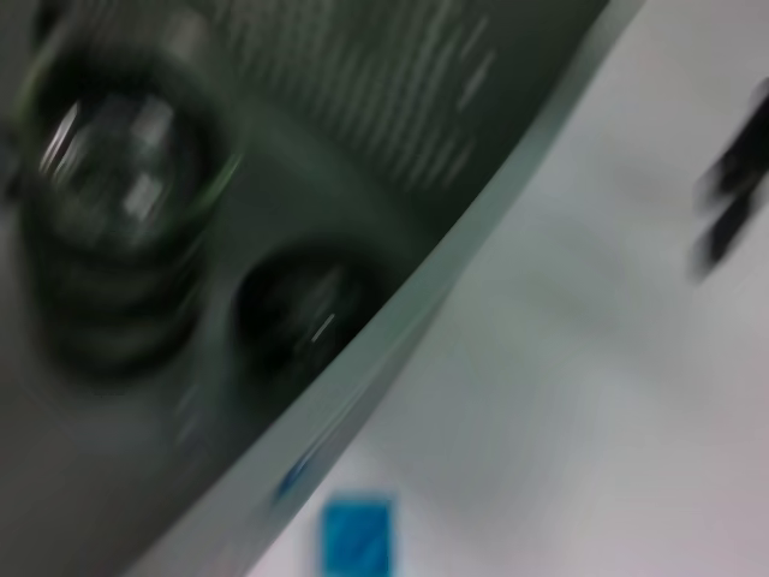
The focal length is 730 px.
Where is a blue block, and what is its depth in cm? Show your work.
Pixel: (357, 536)
Edges: (319, 534), (393, 534)
Size in the image = 393 - 319 = 74 px
Actual size ≈ 3.3 cm
Distance = focal length · actual size / size in the image = 730 · 3.3 / 74 = 32.6 cm
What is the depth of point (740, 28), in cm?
61.2
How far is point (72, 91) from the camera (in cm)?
26.7
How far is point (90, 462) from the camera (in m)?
0.317
